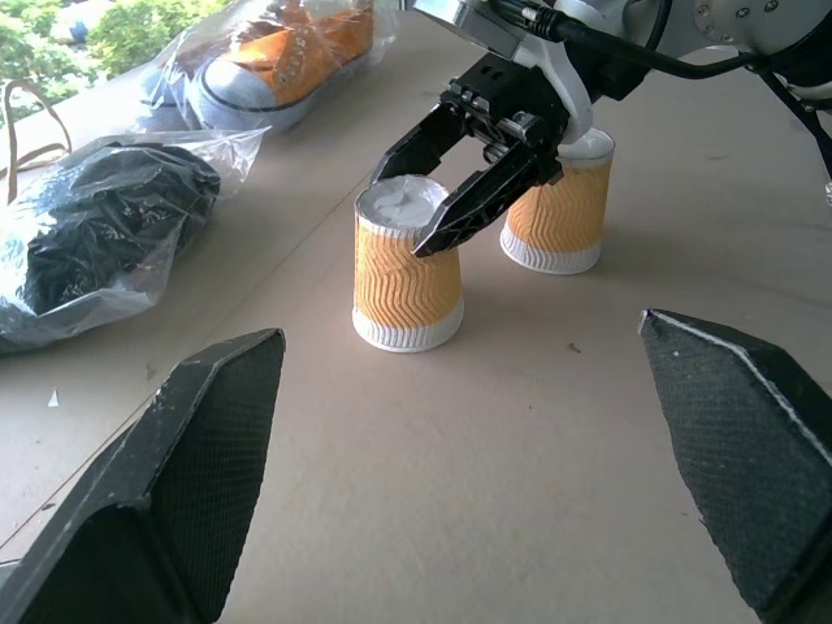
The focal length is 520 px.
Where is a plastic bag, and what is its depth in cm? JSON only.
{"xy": [250, 68], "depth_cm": 46.8}
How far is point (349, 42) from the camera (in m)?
0.553
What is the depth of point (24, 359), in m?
0.298
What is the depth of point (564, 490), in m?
0.239
